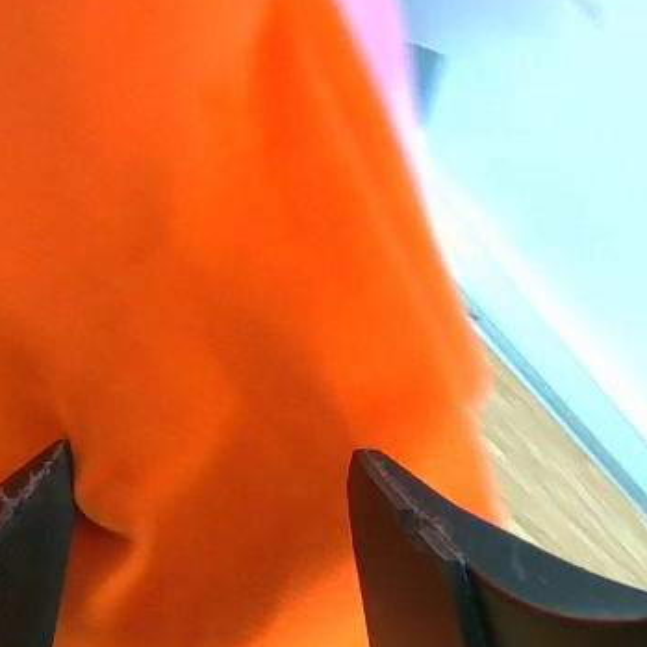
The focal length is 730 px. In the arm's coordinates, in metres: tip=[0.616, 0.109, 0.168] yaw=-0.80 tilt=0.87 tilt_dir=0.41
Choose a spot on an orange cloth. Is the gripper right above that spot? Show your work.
Orange cloth: at (0, 188)
Spot straight below the gripper: (218, 458)
Gap right in the picture ≈ -0.042 m
Gap up in the picture ≈ 0.053 m
Picture right, in the arm's axes = (cos(yaw), sin(yaw)) = (cos(-0.80), sin(-0.80)) = (0.697, -0.717)
Picture up, in the arm's axes = (-sin(yaw), cos(yaw)) = (0.717, 0.697)
Move = gap right × picture right + gap up × picture up = -0.042 × (0.697, -0.717) + 0.053 × (0.717, 0.697) = (0.009, 0.067) m
Goal = tip + move = (0.616, 0.109) + (0.009, 0.067) = (0.625, 0.176) m
Distance to move = √(0.009² + 0.067²) = 0.068 m
Lined up (within 0.02 m)? 0.068 ≥ 0.02, so no
